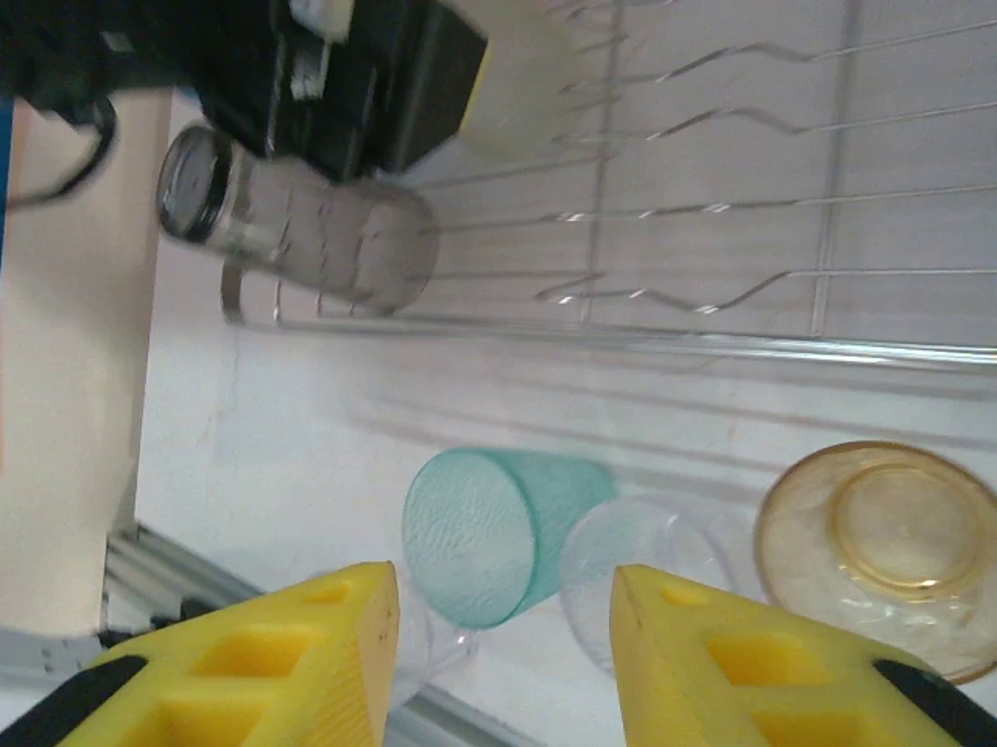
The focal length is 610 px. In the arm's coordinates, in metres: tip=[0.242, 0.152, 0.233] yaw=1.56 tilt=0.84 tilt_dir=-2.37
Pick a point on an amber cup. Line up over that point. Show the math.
Amber cup: at (882, 545)
Going straight down, the gripper lands at: (763, 503)
Gap right in the image ≈ 0.026 m
Gap up in the image ≈ -0.023 m
Image right, in the arm's axes = (cos(yaw), sin(yaw)) = (cos(1.56), sin(1.56)) = (0.011, 1.000)
Image up, in the arm's axes = (-sin(yaw), cos(yaw)) = (-1.000, 0.011)
Move = gap right · image right + gap up · image up = 0.026 · (0.011, 1.000) + (-0.023) · (-1.000, 0.011) = (0.023, 0.026) m
Goal = tip + move = (0.242, 0.152) + (0.023, 0.026) = (0.265, 0.178) m
Length of the move = √(0.023² + 0.026²) = 0.035 m
Lined up before moving (within 0.02 m)? 0.035 ≥ 0.02, so no
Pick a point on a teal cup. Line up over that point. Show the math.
Teal cup: at (493, 531)
Going straight down, the gripper lands at: (763, 503)
Gap right in the image ≈ -0.102 m
Gap up in the image ≈ -0.018 m
Image right, in the arm's axes = (cos(yaw), sin(yaw)) = (cos(1.56), sin(1.56)) = (0.011, 1.000)
Image up, in the arm's axes = (-sin(yaw), cos(yaw)) = (-1.000, 0.011)
Move = gap right · image right + gap up · image up = -0.102 · (0.011, 1.000) + (-0.018) · (-1.000, 0.011) = (0.017, -0.102) m
Goal = tip + move = (0.242, 0.152) + (0.017, -0.102) = (0.259, 0.050) m
Length of the move = √(0.017² + (-0.102)²) = 0.103 m
Lined up before moving (within 0.02 m)? 0.103 ≥ 0.02, so no
